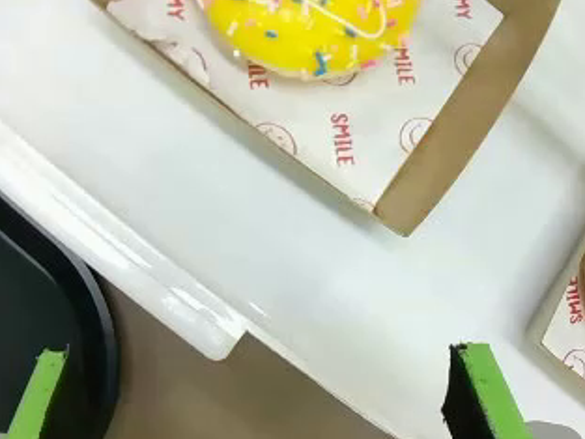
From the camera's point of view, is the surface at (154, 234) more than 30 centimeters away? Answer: no
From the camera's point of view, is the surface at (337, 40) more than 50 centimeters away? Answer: no
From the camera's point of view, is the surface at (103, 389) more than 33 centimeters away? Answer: no
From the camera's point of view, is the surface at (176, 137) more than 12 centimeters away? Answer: yes
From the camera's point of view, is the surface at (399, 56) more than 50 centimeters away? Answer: no
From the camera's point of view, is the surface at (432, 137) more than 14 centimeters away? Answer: yes
